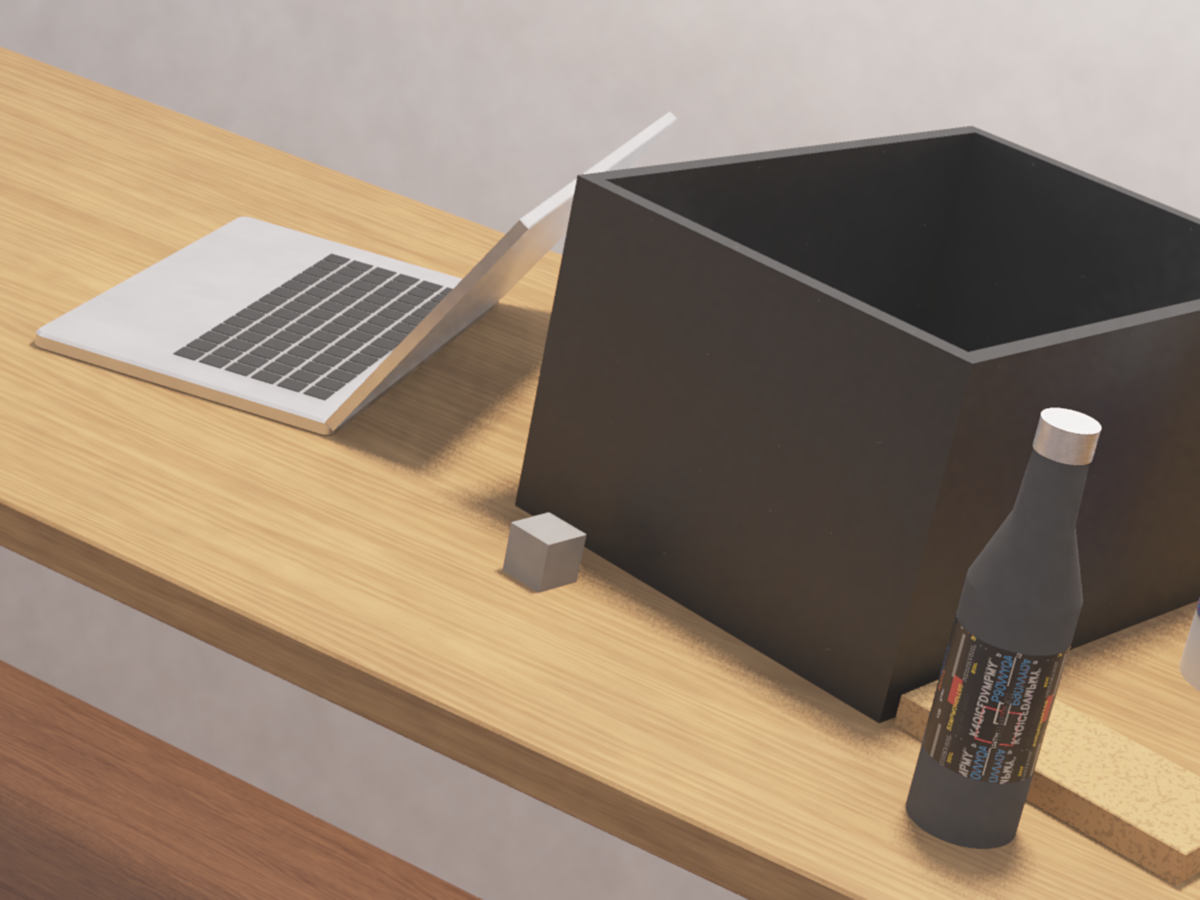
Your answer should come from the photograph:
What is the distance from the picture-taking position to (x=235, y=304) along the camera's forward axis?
1.824 meters

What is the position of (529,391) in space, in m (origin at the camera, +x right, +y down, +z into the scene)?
(-0.049, -0.041, 1.808)

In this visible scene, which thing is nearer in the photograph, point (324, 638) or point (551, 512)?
point (324, 638)

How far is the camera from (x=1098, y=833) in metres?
1.372

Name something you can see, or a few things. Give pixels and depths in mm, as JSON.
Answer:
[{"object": "bottle", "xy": [1007, 651], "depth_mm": 1298}]

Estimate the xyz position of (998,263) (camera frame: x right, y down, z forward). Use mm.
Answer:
(279, -131, 1815)

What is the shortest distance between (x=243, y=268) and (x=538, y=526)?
0.462m

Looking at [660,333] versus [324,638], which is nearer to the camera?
[324,638]

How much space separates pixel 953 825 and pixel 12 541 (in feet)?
1.867

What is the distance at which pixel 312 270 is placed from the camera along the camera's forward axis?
191.2 cm

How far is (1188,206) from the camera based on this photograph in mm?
2190

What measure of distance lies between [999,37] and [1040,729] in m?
1.045

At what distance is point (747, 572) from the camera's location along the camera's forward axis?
1501 mm

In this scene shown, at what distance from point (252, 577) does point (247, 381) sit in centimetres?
25.9

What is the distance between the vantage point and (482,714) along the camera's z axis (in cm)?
137.7

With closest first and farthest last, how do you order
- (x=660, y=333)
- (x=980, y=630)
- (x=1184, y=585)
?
1. (x=980, y=630)
2. (x=660, y=333)
3. (x=1184, y=585)

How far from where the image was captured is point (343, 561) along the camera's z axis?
1512 mm

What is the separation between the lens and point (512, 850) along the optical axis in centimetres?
273.6
